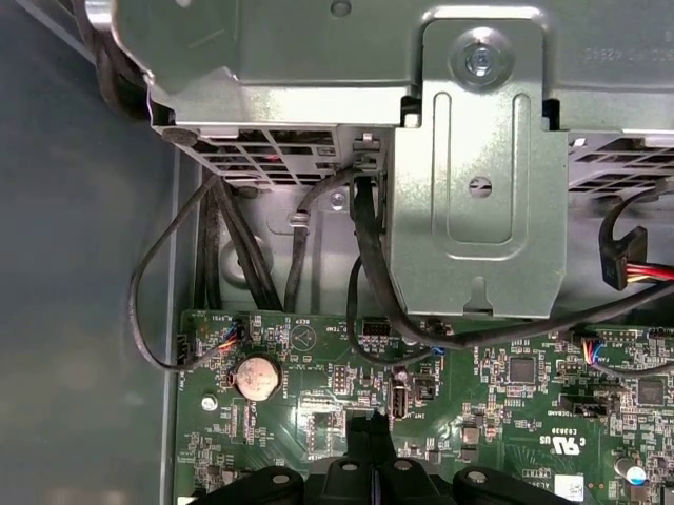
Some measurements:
the board at <506, 420> / pixel <350, 227> distance ... 11.7 cm
3D dist pixel <290, 213> to pixel <573, 116> ... 13.2 cm
distance to the board at <506, 420> minus distance to pixel <620, 124> ... 7.5 cm
